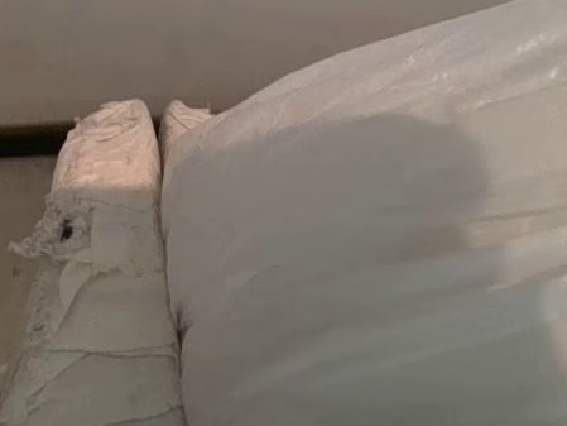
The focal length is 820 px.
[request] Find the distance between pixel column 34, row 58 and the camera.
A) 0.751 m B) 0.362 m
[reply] A) 0.751 m
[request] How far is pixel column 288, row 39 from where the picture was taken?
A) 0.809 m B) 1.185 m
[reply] A) 0.809 m
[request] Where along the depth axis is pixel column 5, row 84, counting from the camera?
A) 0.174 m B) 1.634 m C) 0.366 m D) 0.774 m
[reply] D) 0.774 m
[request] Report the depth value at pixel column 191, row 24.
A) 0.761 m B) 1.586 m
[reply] A) 0.761 m
